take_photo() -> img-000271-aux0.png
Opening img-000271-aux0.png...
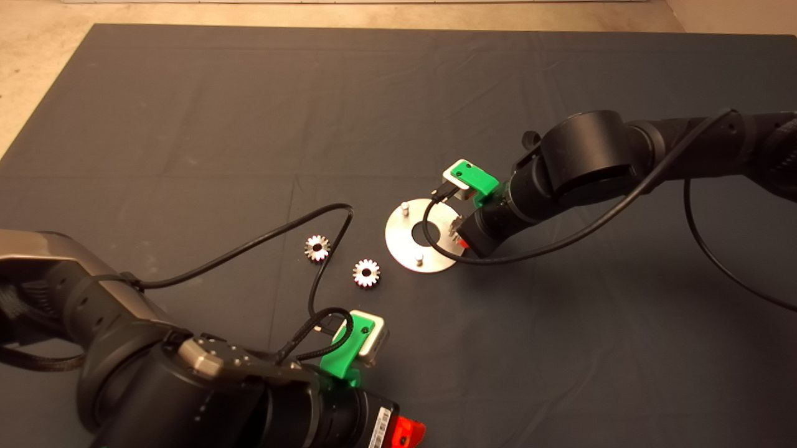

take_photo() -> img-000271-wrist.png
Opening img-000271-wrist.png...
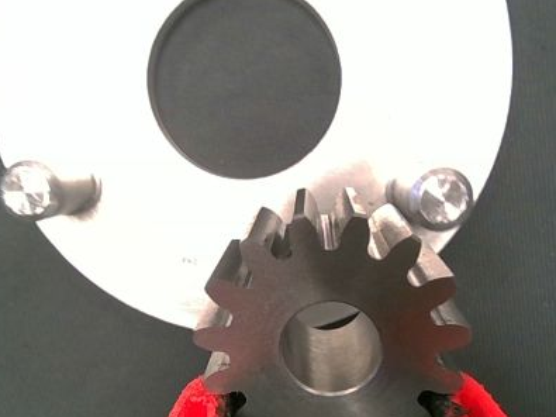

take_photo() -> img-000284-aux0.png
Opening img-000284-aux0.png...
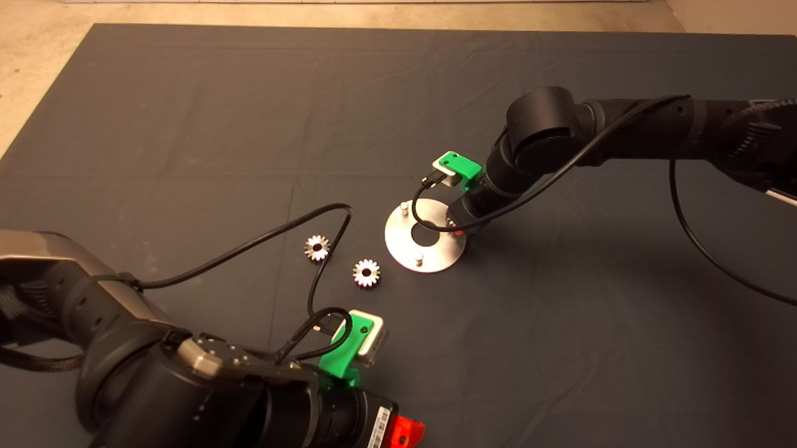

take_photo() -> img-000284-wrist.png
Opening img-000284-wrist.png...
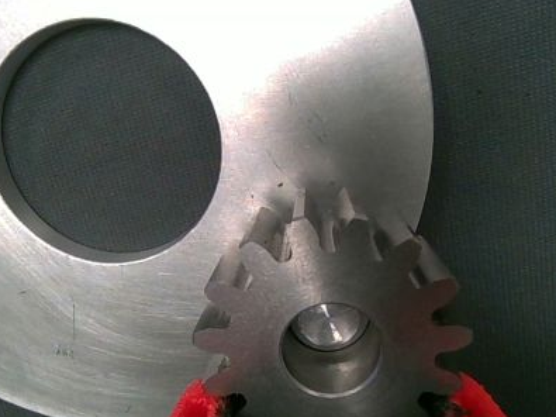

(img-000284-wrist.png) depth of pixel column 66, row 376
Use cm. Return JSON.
{"value_cm": 12.6}
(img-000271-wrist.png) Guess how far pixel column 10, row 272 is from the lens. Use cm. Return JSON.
{"value_cm": 15.5}
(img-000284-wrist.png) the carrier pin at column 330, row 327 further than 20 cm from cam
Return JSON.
{"value": false}
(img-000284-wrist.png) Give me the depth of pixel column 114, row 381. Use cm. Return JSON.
{"value_cm": 12.6}
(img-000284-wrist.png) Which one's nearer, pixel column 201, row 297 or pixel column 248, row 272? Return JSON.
{"value": "pixel column 248, row 272"}
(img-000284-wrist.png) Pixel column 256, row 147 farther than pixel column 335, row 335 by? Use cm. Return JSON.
{"value_cm": 2.6}
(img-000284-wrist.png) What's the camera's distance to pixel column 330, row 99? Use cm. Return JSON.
{"value_cm": 10.9}
